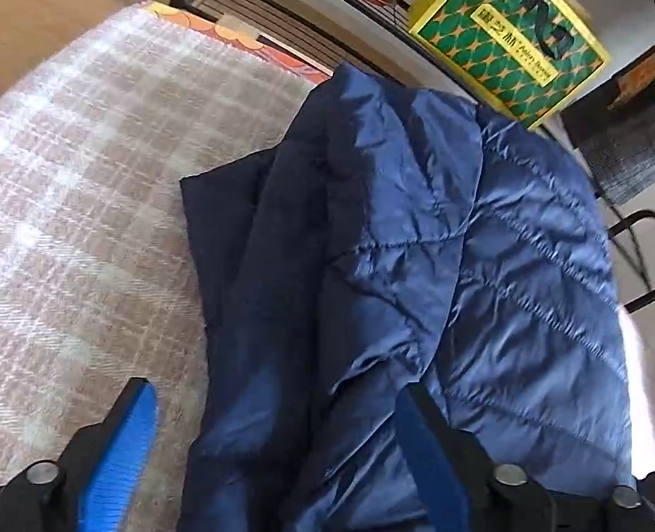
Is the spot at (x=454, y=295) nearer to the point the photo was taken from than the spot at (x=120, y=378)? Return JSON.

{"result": false}

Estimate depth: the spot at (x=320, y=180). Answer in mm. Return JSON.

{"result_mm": 215}

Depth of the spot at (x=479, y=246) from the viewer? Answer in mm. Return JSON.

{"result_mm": 209}

